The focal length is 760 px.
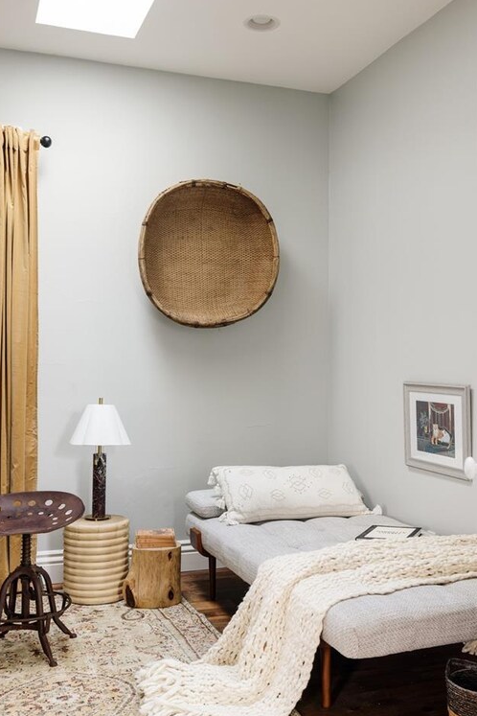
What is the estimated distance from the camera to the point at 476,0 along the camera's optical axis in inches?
126

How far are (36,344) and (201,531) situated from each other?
1.25 meters

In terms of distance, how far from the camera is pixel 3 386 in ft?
12.2

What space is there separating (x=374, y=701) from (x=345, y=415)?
6.35 ft

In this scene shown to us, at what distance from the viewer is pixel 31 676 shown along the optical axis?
2.75 metres

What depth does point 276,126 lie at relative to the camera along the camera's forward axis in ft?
14.5

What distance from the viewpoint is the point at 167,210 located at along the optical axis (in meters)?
4.16

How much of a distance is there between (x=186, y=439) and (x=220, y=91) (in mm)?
1973

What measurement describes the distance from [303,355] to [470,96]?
1763mm

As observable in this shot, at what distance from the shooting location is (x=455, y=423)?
3292mm

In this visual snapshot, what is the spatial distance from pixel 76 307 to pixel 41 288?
200 mm

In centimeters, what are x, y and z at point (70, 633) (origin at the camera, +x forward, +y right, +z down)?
(311, -69, 113)

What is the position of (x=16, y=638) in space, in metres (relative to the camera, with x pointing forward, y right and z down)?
(3.14, -0.92, 1.16)

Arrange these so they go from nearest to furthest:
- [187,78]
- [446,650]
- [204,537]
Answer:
[446,650] < [204,537] < [187,78]

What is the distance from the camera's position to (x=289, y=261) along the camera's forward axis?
444cm

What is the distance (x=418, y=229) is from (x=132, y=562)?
2069mm

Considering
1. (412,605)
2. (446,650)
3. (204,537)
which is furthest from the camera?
(204,537)

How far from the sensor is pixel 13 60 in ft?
12.9

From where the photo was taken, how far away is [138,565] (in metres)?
3.53

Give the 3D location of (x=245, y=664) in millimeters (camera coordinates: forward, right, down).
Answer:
(2652, 25, 1075)

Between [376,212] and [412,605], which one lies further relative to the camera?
[376,212]

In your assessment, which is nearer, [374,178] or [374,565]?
[374,565]

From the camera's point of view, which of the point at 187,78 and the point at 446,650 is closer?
the point at 446,650
